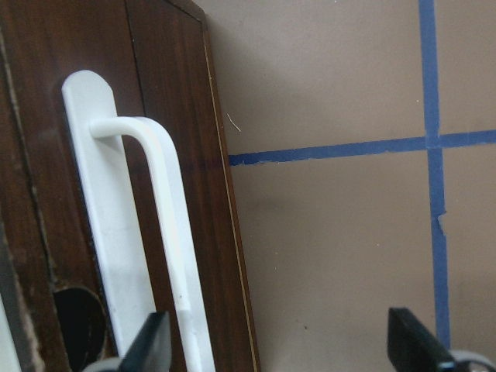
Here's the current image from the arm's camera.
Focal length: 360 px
Pointing the fingers straight at the white bar handle seen at 97,128 calls for a shift of 0.08 metres left and 0.08 metres up.
